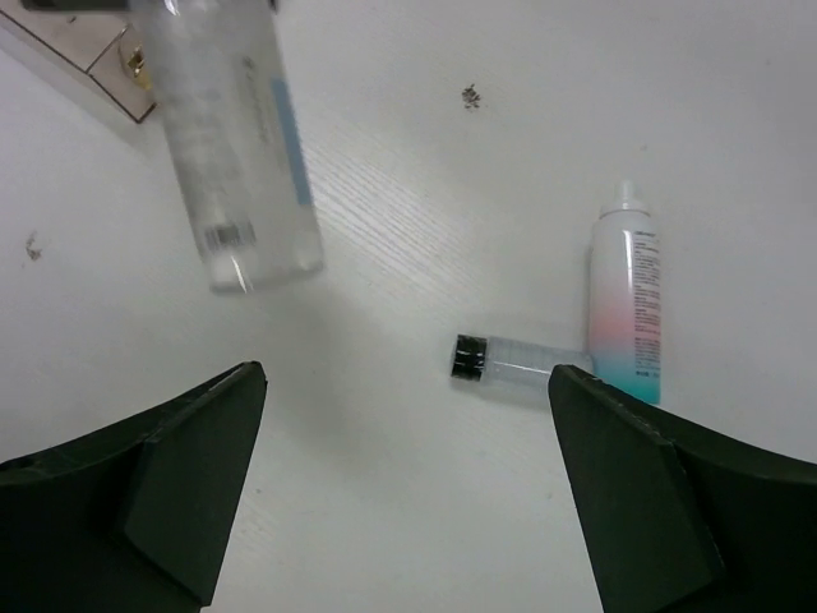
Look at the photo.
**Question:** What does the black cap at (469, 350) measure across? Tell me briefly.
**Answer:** The black cap at (469, 350): about 2.0 cm.

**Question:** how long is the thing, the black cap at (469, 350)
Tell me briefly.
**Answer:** It's 2.8 cm long.

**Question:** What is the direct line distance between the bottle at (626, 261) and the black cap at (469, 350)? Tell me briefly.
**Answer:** It comes to 11.8 cm.

